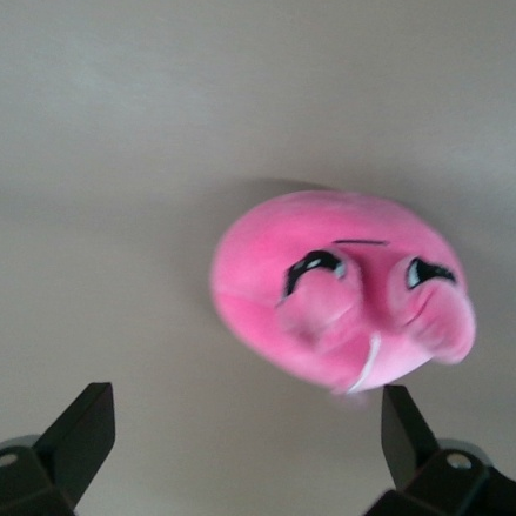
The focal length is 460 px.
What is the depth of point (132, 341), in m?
0.43
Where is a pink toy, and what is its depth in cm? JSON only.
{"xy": [332, 281], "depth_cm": 24.1}
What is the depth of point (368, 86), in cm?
38.5
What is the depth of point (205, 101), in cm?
38.6
